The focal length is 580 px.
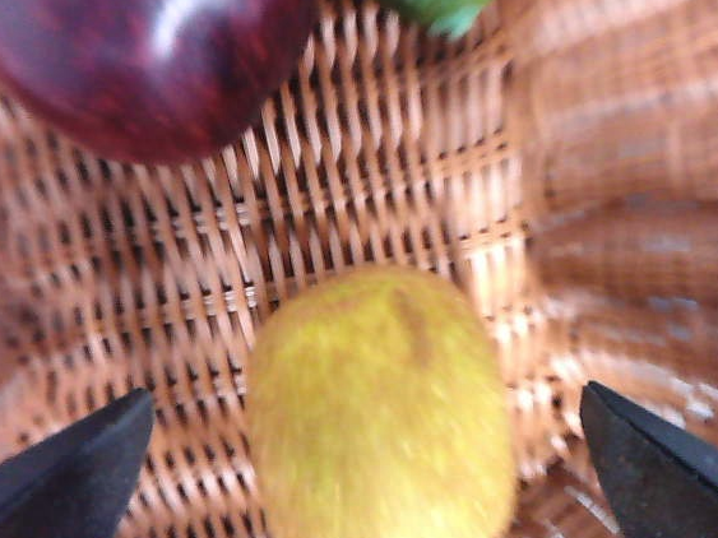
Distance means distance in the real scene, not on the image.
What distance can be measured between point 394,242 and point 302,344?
0.053m

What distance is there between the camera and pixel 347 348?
0.361 feet

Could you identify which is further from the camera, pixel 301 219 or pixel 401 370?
pixel 301 219

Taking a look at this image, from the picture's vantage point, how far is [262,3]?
9.8 centimetres

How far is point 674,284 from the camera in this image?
118mm

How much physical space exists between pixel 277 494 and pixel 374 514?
0.75 inches

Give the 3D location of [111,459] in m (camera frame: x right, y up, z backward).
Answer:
(-0.045, -0.035, -0.107)

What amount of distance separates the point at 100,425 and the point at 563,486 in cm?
12.0

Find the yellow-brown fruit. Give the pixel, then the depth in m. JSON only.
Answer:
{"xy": [378, 421], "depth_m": 0.110}

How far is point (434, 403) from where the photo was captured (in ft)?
0.367

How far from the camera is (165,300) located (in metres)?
0.152

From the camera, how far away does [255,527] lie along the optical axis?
0.537ft

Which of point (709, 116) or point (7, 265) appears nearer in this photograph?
point (709, 116)

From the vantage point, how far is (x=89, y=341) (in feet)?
0.500

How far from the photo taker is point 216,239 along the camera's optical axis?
0.150 metres

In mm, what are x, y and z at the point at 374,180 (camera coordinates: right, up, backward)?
(4, 23, -151)

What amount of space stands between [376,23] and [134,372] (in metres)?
0.109
